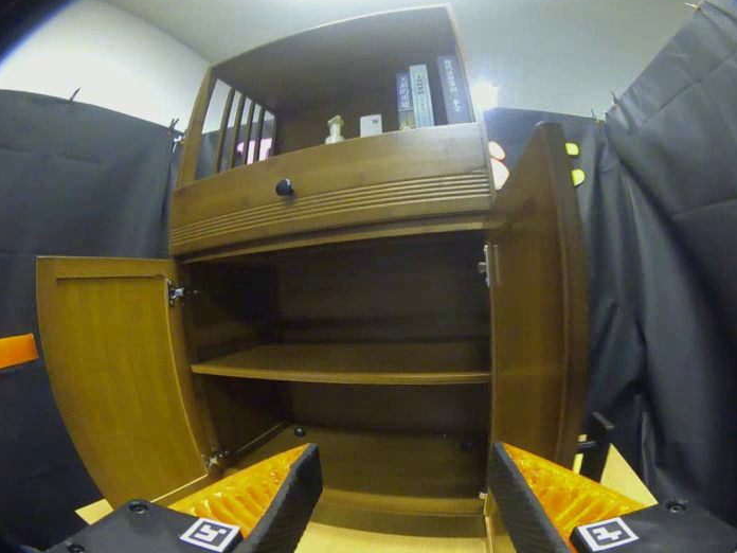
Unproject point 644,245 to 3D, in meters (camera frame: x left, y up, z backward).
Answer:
(-0.967, 0.157, -0.906)

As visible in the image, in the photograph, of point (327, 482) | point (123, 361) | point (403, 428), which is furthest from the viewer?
point (403, 428)

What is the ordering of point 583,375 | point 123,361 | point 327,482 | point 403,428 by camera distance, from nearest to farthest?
1. point 583,375
2. point 123,361
3. point 327,482
4. point 403,428

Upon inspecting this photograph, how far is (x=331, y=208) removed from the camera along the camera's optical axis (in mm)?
449

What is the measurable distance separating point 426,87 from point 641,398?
4.388 feet

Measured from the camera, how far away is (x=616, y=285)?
1.009 m

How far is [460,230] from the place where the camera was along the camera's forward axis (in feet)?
1.360

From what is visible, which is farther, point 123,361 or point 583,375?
point 123,361

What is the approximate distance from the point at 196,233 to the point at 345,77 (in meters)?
0.536

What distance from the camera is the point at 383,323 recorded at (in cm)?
75.7

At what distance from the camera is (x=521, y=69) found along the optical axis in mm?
1200

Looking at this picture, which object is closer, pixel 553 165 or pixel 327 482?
pixel 553 165

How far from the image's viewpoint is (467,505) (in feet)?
1.399

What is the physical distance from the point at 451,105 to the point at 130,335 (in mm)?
696

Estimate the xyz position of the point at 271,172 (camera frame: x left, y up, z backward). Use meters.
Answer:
(0.150, 0.182, -0.482)

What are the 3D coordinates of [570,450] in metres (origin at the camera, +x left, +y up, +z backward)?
(-0.092, -0.090, -0.116)

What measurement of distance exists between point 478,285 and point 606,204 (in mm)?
862

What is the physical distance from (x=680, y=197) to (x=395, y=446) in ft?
3.992

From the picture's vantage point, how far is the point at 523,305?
20.8cm

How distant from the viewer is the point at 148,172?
41.39 inches

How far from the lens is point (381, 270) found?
763mm

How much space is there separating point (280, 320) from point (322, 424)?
33.7 centimetres

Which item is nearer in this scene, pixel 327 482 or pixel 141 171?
pixel 327 482
